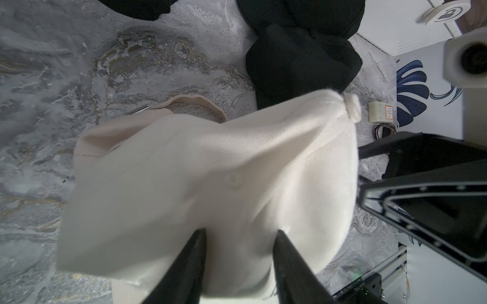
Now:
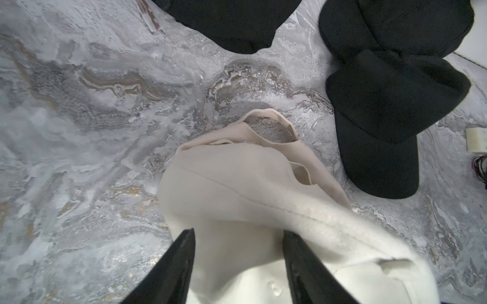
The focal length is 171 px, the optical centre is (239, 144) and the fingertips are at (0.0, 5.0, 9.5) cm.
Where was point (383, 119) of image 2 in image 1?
[291, 92]
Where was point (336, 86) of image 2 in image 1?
[250, 60]
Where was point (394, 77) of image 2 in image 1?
[297, 52]
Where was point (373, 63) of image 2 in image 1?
[280, 38]
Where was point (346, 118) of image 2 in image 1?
[264, 94]
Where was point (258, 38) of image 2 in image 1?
[155, 0]
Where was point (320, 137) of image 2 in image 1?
[241, 114]
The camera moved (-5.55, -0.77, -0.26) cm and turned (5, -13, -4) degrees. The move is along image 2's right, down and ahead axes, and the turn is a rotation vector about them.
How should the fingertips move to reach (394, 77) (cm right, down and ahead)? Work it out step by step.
Match in image 1: (297, 52)
Lens distortion: small
With the camera's turn undone = (297, 52) rotated by (-5, 13, 4) degrees = (347, 67)
Shift in x = 347 - 394 = -47 px
Pixels from centre = 347 - 239 = 108 px
Depth = (focal length · move right - pixels from centre · move ahead) / shift = (171 · (-5.55) - 108 · (-0.26)) / (-47) = (-949.05 - (-28.08)) / (-47) = -920.97 / (-47) = 19.6 cm
Right of the camera ≈ 17.8 cm
Down from the camera ≈ -7.2 cm
Offset = (right, down, depth) - fingertips = (17.8, -7.2, 19.6) - (0.0, 5.0, 9.5) = (17.8, -12.2, 10.1) cm
Would the fingertips close on that exact spot? no
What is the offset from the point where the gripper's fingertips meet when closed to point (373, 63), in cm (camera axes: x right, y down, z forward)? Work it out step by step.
Match in image 1: (280, 38)
Lens distortion: small
With the camera's turn undone = (280, 38) rotated by (-5, 13, 4) degrees = (328, 54)
Shift in x = 328 - 373 = -45 px
Pixels from centre = 328 - 239 = 89 px
Depth = (focal length · move right - pixels from centre · move ahead) / shift = (171 · (-5.55) - 89 · (-0.26)) / (-45) = (-949.05 - (-23.14)) / (-45) = -925.91 / (-45) = 20.6 cm
Right of the camera ≈ 16.2 cm
Down from the camera ≈ -9.1 cm
Offset = (right, down, depth) - fingertips = (16.2, -9.1, 20.6) - (0.0, 5.0, 9.5) = (16.2, -14.1, 11.1) cm
Would the fingertips close on that exact spot? no
